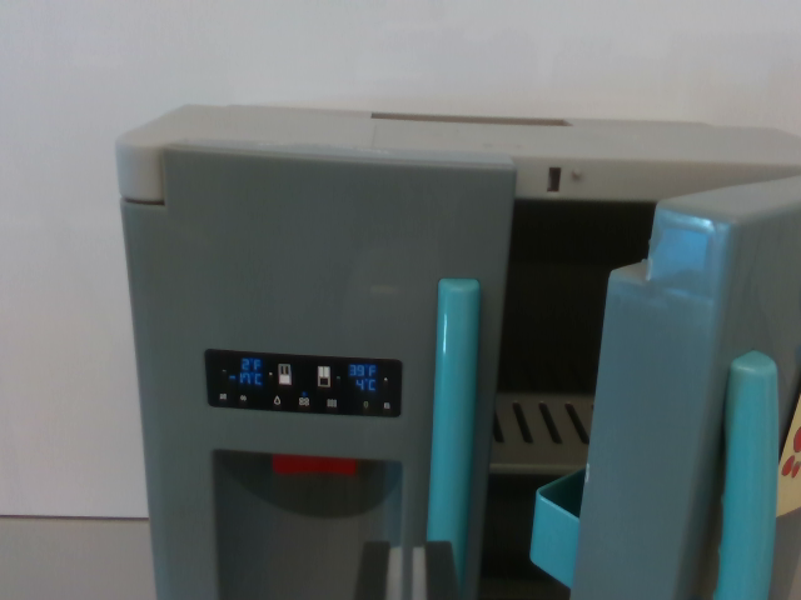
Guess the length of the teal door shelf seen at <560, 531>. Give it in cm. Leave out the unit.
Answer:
4.3
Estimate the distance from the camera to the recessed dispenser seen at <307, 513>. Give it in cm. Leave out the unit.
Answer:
39.6
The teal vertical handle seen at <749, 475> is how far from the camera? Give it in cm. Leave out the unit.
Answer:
26.7
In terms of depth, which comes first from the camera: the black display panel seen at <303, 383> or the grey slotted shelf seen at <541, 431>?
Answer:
black display panel
